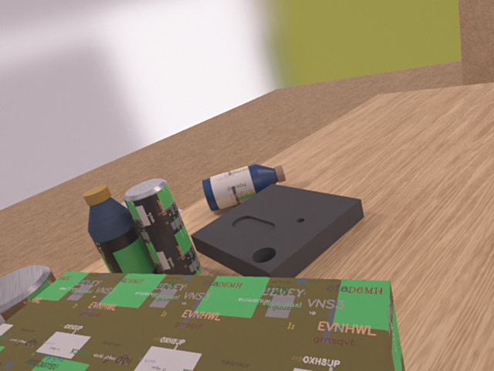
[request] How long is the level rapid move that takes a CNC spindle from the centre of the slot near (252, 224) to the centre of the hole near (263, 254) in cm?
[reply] 7.9 cm
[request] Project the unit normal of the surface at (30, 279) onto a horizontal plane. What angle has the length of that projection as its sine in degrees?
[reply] 0 degrees
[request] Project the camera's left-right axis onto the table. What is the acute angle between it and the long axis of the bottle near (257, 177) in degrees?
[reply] 4 degrees
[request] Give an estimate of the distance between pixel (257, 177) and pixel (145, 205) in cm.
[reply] 23.9 cm
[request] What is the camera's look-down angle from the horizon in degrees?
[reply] 21 degrees
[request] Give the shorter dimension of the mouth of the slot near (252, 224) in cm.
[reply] 3.2 cm
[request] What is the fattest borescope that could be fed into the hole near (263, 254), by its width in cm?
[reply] 2.9 cm
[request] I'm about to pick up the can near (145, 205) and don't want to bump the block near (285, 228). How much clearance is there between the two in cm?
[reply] 1.8 cm
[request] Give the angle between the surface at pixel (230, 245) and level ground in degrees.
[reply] 0 degrees
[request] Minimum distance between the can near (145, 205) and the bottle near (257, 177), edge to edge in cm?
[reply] 13.4 cm
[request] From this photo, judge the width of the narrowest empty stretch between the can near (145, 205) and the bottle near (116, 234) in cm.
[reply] 1.3 cm
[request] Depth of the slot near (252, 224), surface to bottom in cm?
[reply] 0.5 cm
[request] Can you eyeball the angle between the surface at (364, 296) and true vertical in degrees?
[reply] 90 degrees
